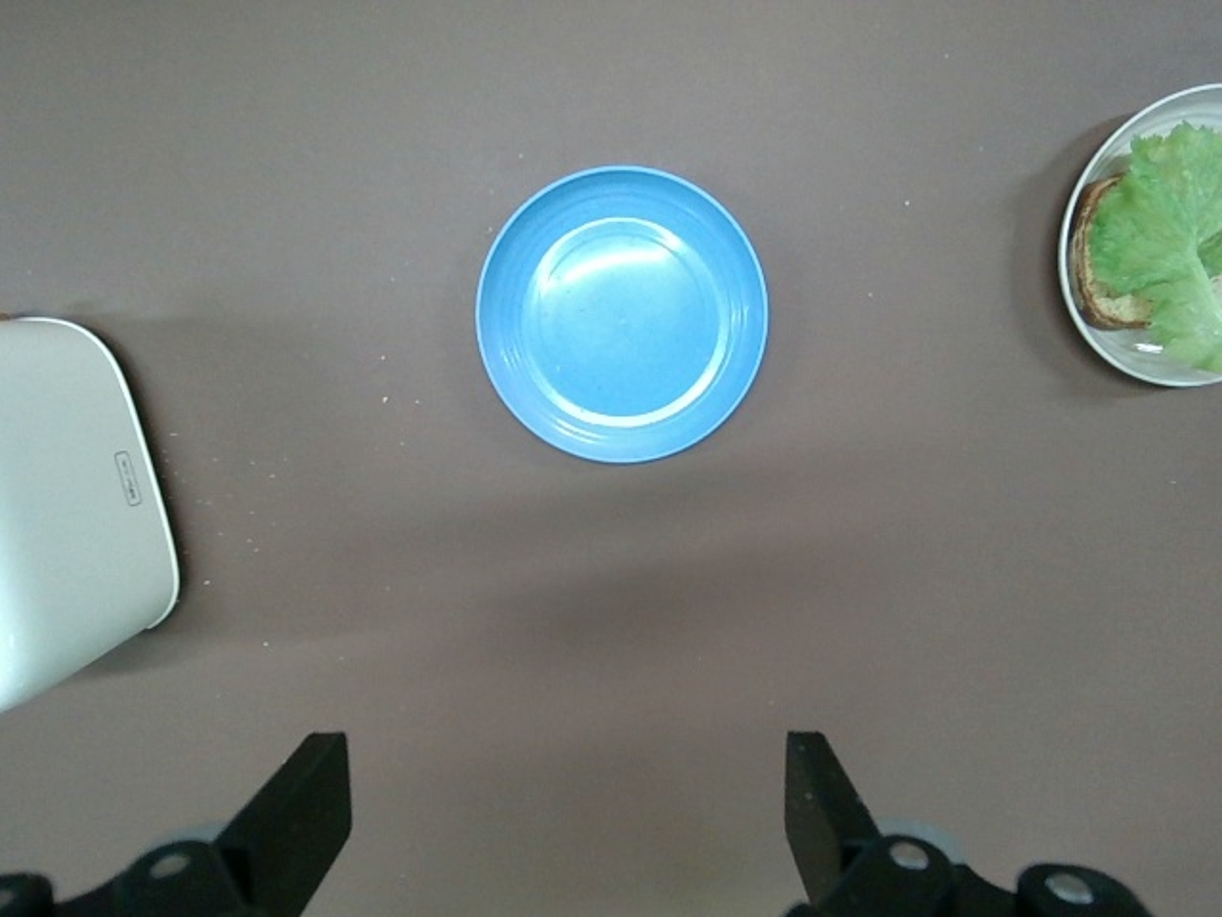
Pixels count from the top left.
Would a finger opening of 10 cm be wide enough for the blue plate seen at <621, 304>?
No.
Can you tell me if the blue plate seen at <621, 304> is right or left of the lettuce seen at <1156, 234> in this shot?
Left.
